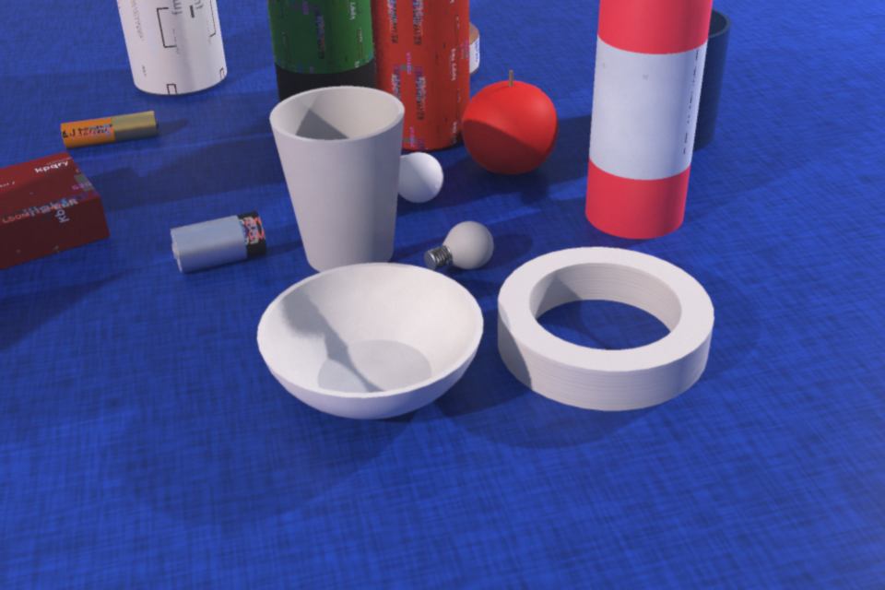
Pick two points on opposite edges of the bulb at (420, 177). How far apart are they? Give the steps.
Real span ≈ 3.0 cm
Endpoints: (419, 202), (422, 153)
Span in pixels = sqrt((422 - 419)^2 + (202 - 153)^2) = 49 px
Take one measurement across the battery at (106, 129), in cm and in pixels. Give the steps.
Real span ≈ 6.6 cm
Endpoints: (62, 136), (157, 122)
Span in pixels = sqrt((157 - 62)^2 + (136 - 122)^2) = 96 px
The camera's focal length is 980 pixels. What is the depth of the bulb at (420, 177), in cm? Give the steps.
Distance = focal length * real span / span in pixels = 980 * 3.0 / 49 = 60.0 cm
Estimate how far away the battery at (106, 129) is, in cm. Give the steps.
Distance = focal length * real span / span in pixels = 980 * 6.6 / 96 = 67.4 cm
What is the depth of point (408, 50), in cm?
64.2
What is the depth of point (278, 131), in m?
0.514
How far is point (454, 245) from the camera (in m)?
0.548
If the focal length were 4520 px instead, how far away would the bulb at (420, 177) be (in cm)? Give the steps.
Distance = focal length * real span / span in pixels = 4520 * 3.0 / 49 = 276.7 cm
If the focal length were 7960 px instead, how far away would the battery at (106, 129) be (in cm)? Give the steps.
Distance = focal length * real span / span in pixels = 7960 * 6.6 / 96 = 547.2 cm
